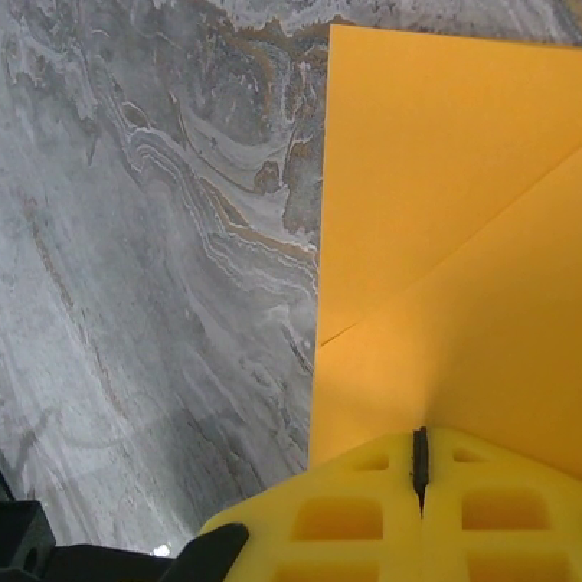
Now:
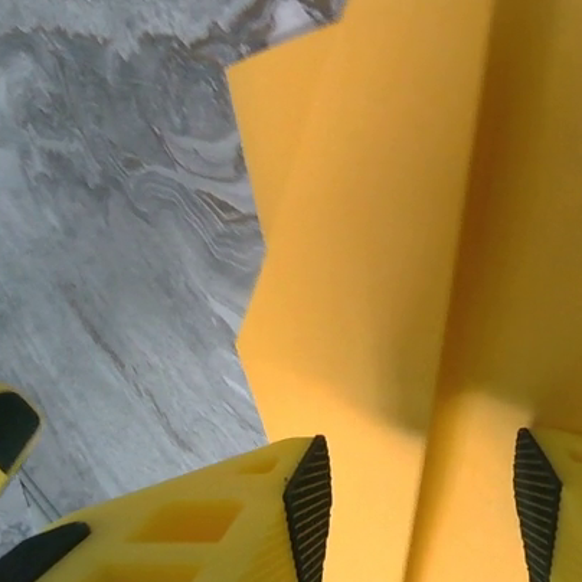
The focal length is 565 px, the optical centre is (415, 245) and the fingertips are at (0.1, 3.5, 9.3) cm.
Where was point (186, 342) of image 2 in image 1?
[149, 317]
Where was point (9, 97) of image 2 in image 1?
out of view
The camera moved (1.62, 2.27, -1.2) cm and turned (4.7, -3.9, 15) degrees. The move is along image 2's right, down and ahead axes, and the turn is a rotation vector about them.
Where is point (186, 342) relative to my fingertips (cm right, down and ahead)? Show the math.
Match in image 1: (149, 317)
Lens distortion: small
Corrected for the turn = (149, 317) rotated by (-4.7, 3.9, -15) degrees = (223, 423)
Shift in y = 423 − 342 = 81 px
Pixels from centre = 423 − 245 = 178 px
Depth = (focal length × move down − pixels from centre × move ahead) / shift = (565 × 2.27 − 178 × (-1.2)) / 81 = (1282.55 − (-213.6)) / 81 = 1496.15 / 81 = 18.5 cm
Right of the camera = (x − centre x) × depth / focal length = (186 − 415) × 18.5 / 565 = -7.5 cm
Down from the camera = (y − centre y) × depth / focal length = (342 − 245) × 18.5 / 565 = 3.2 cm
Offset = (right, down, depth) − fingertips = (-7.5, 3.2, 18.5) − (0.1, 3.5, 9.3) = (-7.6, -0.3, 9.2) cm
Would closing now pinch that exact spot? no
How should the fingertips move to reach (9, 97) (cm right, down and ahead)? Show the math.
Match in image 1: out of view, so can't triangulate
Depth ≈ 24.6 cm
Right of the camera ≈ -17.9 cm
Down from the camera ≈ -6.6 cm
Offset = (right, down, depth) − fingertips = (-17.9, -6.6, 24.6) − (0.1, 3.5, 9.3) = (-18.0, -10.1, 15.3) cm
Would closing now pinch that exact spot? no
